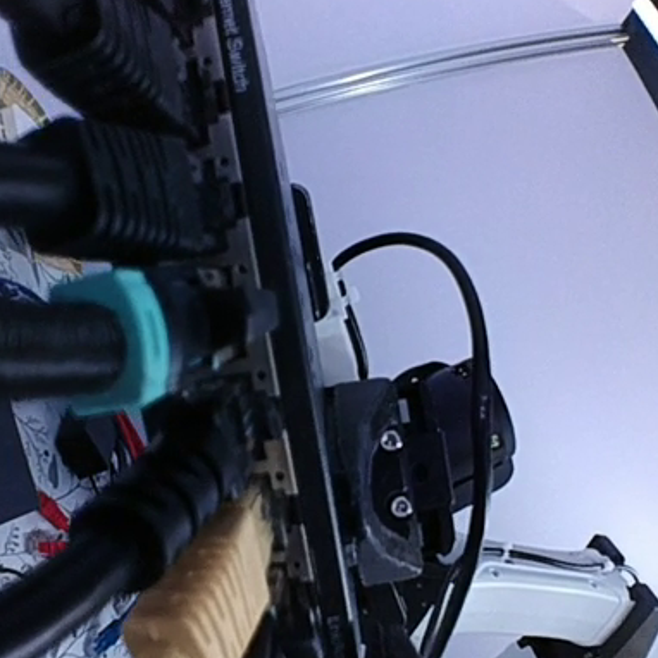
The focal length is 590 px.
### Of the two upright gridlines in a rule-of-thirds overlay, which one, left or right, is closer to the teal-booted black plug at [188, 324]?
Left.

### Suppose the left side of the image were blacked out. Would the teal-booted black plug be hidden?
Yes.

